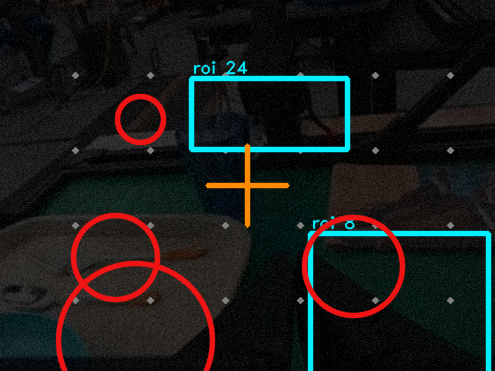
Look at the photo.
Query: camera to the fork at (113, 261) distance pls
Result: 19.8 in
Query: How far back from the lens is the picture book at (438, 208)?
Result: 18.8 in
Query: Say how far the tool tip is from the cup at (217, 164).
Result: 15.7 in
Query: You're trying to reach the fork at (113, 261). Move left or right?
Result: left
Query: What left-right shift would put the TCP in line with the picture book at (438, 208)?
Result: right by 7.5 in
